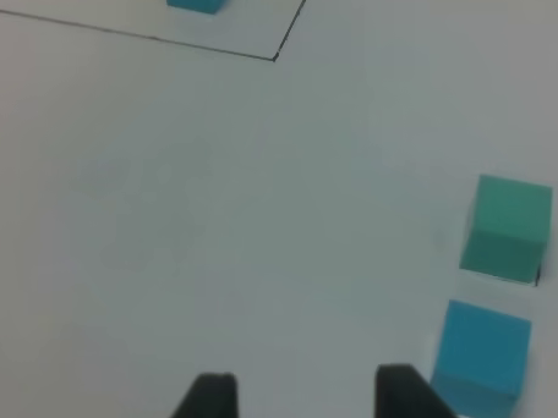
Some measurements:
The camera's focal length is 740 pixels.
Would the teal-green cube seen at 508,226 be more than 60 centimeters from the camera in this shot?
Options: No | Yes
No
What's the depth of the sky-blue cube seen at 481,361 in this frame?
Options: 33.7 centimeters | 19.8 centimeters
33.7 centimeters
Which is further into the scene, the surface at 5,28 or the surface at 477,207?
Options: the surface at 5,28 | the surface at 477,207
the surface at 5,28
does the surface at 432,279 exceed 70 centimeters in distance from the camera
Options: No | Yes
No
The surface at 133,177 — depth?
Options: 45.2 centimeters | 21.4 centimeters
45.2 centimeters
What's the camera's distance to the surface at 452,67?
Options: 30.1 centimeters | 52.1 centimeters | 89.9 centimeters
52.1 centimeters
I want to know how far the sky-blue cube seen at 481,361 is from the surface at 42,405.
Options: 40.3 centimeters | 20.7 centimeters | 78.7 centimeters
20.7 centimeters
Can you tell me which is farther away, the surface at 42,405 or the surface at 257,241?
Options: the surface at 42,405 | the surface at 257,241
the surface at 257,241
